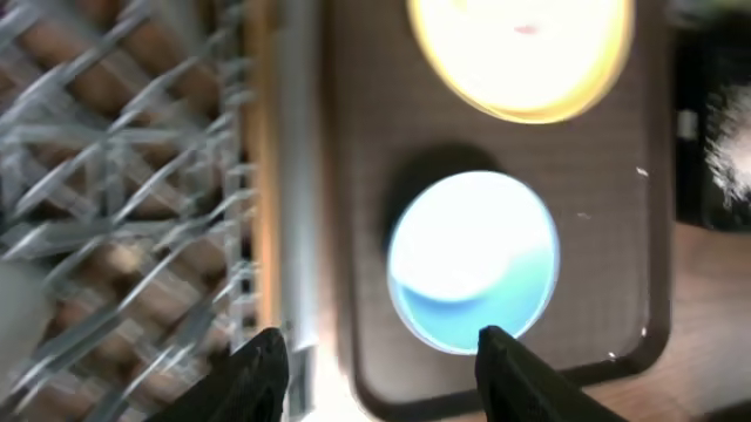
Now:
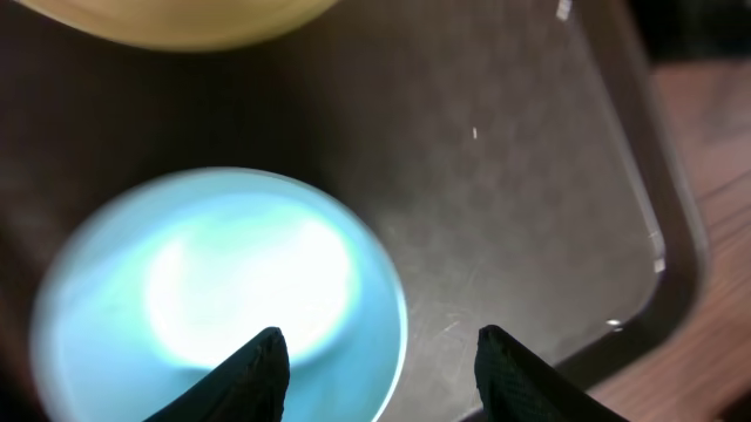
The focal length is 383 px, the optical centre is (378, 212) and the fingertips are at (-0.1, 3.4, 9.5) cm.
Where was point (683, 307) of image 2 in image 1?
[655, 359]
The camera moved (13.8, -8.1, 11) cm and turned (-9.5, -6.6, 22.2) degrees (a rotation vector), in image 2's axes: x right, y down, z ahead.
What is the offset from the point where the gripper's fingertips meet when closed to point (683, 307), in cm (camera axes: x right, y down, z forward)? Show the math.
Match in image 1: (655, 359)
Lens distortion: small
Corrected for the turn = (655, 359) rotated by (9.5, 6.6, -22.2) degrees = (746, 172)
Parallax in y = 172 - 307 = -135 px
Pixels from centre = 172 - 212 = -40 px
Depth = (focal length × move down - pixels from centre × move ahead) / parallax = (383 × (-8.1) - (-40) × 11) / (-135) = (-3102.3 - (-440)) / (-135) = -2662.3 / (-135) = 19.7 cm
Right of the camera ≈ 16.0 cm
Down from the camera ≈ 5.0 cm
Offset = (right, down, depth) - fingertips = (16.0, 5.0, 19.7) - (-0.1, 3.4, 9.5) = (16.1, 1.6, 10.2) cm
Is that point where the fingertips would close? no
